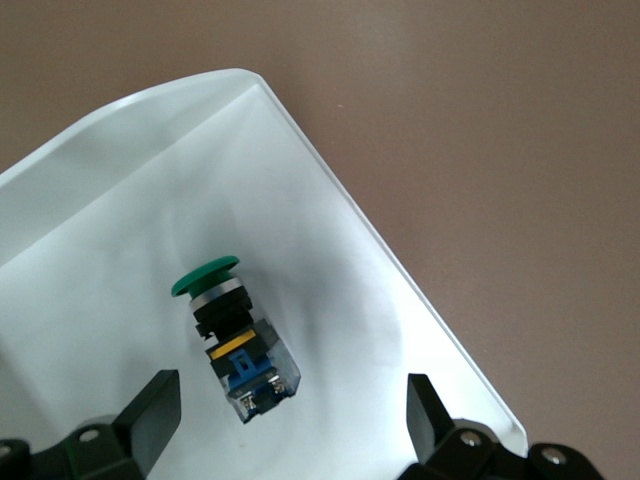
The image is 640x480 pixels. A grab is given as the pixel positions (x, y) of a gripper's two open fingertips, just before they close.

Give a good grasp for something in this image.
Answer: [[201, 354], [284, 308]]

